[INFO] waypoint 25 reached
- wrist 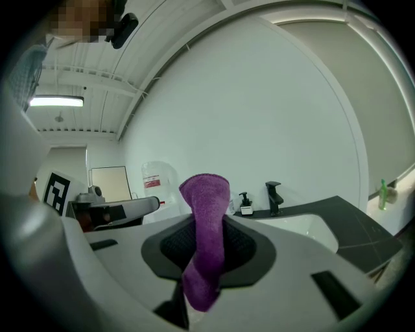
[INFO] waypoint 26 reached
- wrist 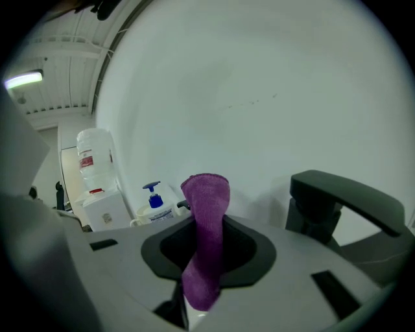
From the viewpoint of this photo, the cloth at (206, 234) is 0.076 meters away.
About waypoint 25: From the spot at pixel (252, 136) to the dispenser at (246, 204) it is 0.440 meters.
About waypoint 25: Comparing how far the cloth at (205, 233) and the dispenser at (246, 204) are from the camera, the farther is the dispenser.
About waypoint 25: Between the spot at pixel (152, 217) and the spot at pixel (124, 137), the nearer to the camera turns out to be the spot at pixel (152, 217).
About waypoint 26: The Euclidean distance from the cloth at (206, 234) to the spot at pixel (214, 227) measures 0.009 meters.
